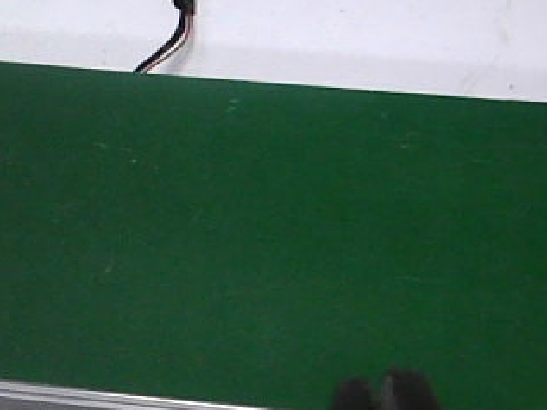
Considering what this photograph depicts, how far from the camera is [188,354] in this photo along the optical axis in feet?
1.097

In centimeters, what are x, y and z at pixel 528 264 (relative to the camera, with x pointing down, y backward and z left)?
(2.4, -32.8, -10.1)

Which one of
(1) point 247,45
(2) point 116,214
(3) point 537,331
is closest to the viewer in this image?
(3) point 537,331

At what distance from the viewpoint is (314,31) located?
489 mm

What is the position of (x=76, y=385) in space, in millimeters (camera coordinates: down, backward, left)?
(69, -337, 74)

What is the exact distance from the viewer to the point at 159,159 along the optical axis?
0.379m

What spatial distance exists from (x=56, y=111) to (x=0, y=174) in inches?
1.47

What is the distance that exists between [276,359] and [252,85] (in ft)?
0.424

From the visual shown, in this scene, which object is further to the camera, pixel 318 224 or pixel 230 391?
pixel 318 224

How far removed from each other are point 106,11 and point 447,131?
0.812ft

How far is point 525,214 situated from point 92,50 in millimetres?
281

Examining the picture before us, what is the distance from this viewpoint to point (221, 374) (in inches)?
12.91

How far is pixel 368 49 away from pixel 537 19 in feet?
0.319

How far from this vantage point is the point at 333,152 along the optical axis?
36.6cm

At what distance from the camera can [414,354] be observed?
319 millimetres

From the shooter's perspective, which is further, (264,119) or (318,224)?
(264,119)

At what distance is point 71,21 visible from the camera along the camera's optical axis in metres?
0.519

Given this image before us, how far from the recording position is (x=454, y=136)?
1.182 feet

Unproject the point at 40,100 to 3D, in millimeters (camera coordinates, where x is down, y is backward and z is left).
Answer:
(-47, -403, 104)

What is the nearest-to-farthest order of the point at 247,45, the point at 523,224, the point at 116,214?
the point at 523,224, the point at 116,214, the point at 247,45

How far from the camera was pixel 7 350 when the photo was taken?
0.348 metres

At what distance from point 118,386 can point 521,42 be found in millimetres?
285
